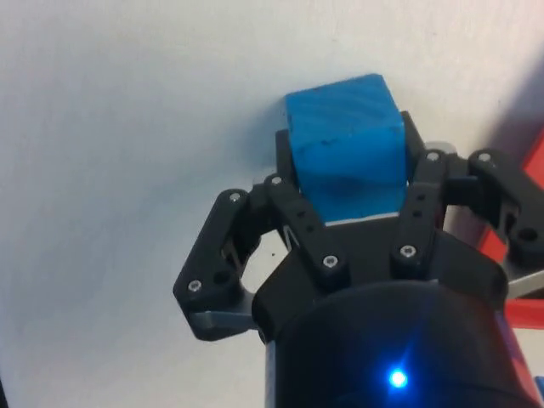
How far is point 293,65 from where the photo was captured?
10.02 inches

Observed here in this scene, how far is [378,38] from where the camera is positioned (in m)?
0.249

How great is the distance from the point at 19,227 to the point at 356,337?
25.5cm

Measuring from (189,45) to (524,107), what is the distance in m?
0.177

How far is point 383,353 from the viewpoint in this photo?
0.348 ft

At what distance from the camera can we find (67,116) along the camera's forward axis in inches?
10.35

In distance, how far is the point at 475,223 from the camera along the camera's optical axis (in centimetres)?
32.2

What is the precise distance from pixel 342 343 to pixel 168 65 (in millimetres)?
183

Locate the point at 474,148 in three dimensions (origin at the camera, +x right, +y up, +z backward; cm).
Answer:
(11.3, 3.6, -29.1)

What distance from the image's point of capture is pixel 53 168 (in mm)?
281

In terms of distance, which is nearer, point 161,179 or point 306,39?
point 306,39

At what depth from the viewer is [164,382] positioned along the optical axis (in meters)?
0.404

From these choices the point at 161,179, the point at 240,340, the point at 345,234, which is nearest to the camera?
the point at 345,234

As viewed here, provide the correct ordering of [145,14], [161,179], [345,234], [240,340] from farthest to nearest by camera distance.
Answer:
[240,340] > [161,179] > [145,14] > [345,234]

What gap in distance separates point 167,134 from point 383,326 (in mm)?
191

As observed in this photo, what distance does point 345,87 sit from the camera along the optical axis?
0.252 metres

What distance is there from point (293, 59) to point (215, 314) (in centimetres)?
14.7

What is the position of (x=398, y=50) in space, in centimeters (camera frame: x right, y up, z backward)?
(6.1, 7.9, -25.4)

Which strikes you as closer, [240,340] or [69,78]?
[69,78]

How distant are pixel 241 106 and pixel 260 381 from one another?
240 millimetres

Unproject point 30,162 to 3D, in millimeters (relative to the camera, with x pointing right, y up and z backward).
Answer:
(-130, 27, -278)

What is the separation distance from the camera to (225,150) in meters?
0.281

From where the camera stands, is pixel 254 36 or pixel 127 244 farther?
pixel 127 244
